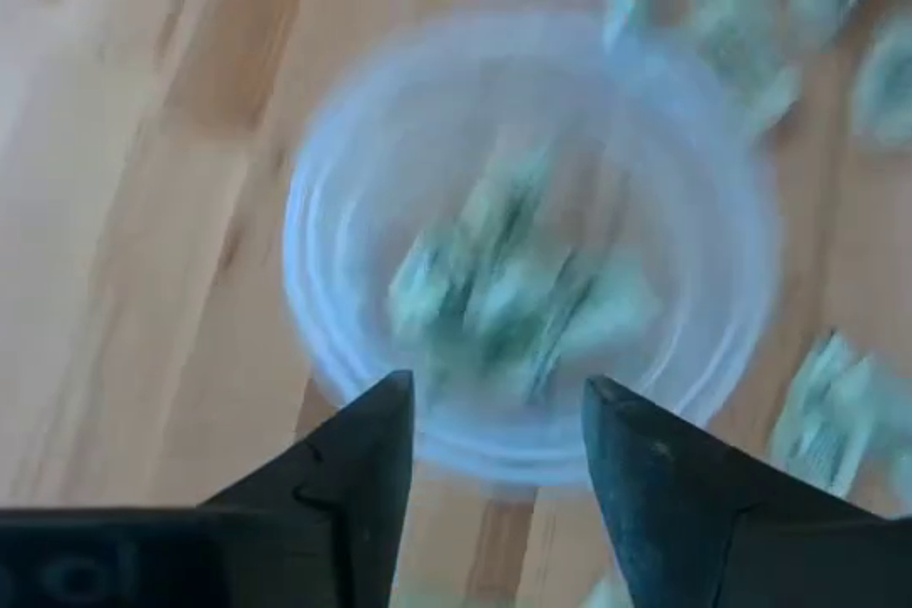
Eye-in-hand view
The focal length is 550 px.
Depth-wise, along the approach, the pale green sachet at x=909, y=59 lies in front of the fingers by 0.15 metres.
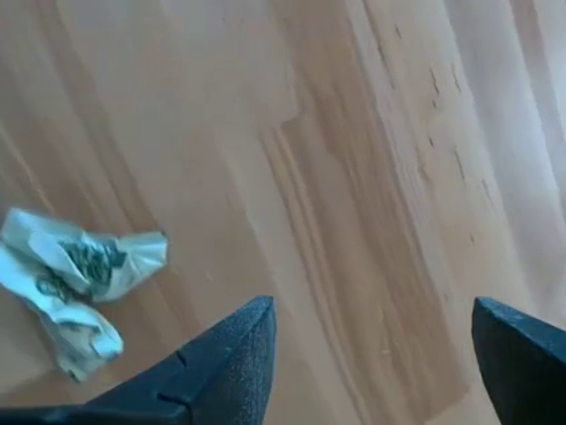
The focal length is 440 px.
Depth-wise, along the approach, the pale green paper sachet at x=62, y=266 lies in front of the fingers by 0.04 metres.
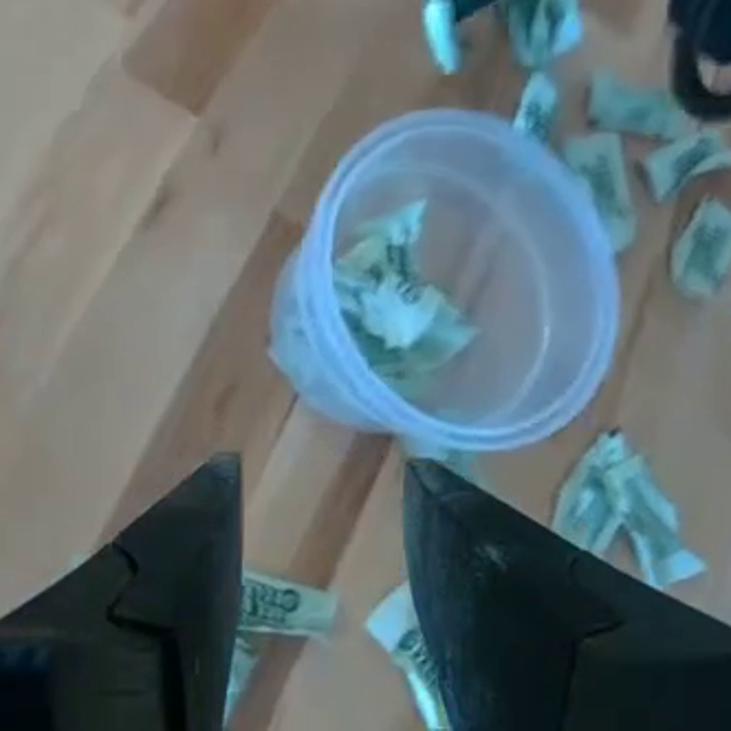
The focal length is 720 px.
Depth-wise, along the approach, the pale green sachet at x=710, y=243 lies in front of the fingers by 0.26 metres.
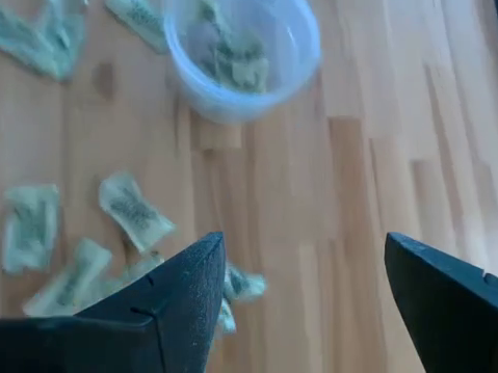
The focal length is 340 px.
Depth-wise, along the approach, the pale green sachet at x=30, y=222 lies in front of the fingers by 0.11 metres.
